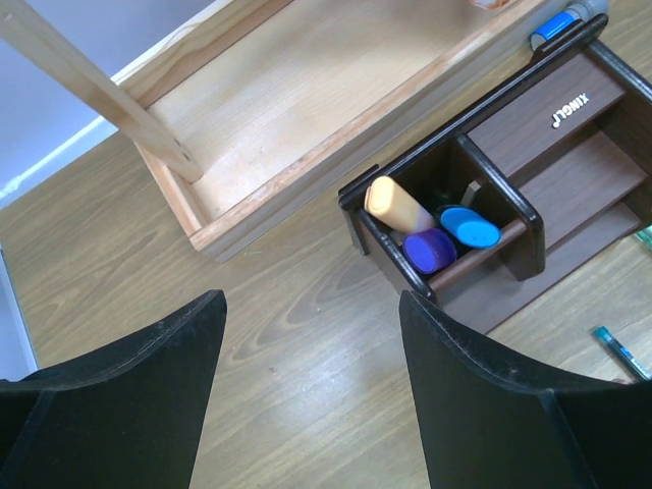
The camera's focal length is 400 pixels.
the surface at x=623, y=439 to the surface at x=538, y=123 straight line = 247 millimeters
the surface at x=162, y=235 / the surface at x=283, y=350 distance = 185 millimeters
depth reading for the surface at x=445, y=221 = 247 millimeters
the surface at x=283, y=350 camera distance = 372 millimeters
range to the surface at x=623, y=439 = 42 millimeters
